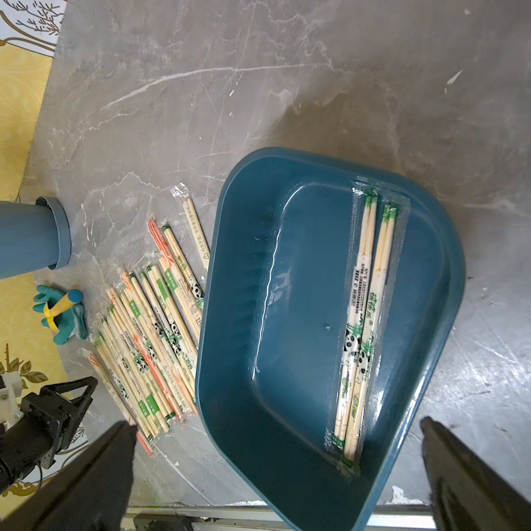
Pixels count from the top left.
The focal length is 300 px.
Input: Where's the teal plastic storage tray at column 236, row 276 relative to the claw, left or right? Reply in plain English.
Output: Relative to the end effector, the teal plastic storage tray at column 236, row 276 falls on the left.
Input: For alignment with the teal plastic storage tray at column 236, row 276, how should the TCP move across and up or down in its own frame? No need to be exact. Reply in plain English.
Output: To line the gripper up with the teal plastic storage tray at column 236, row 276 in its own frame, it should move 0.03 metres to the left and 0.03 metres down.
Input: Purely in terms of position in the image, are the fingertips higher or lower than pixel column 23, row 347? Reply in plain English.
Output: In the image, the fingertips appear lower than pixel column 23, row 347.
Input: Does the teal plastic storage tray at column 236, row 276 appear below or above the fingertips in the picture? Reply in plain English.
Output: In the picture, the teal plastic storage tray at column 236, row 276 is above the fingertips.
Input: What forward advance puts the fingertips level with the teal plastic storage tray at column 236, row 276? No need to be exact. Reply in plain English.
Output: Along where the gripper points, the separation between its tips and the teal plastic storage tray at column 236, row 276 is 0.16 metres.
